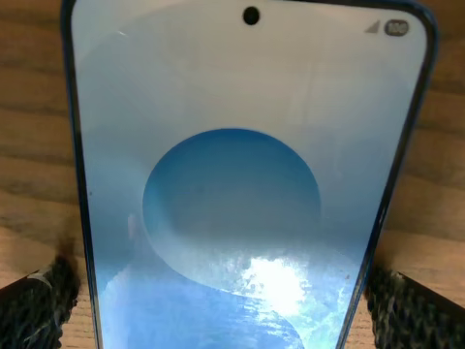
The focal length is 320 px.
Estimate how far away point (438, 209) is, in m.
0.09
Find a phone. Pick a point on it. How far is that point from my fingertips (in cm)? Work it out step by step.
Where the fingertips would meet: pixel (220, 286), depth ≈ 9.5 cm
Phone: pixel (245, 100), depth ≈ 6.7 cm
Forward = object depth - fingertip depth = 6.7 - 9.5 = -2.8 cm
Right of the fingertips ≈ 0.6 cm
Down from the fingertips ≈ -5.0 cm
Straight-line distance = √(forward² + right² + down²) = √((-2.8)² + 0.6² + (-5.0)²) = 5.8 cm
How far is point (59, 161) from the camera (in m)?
0.08
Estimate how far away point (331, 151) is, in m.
0.07
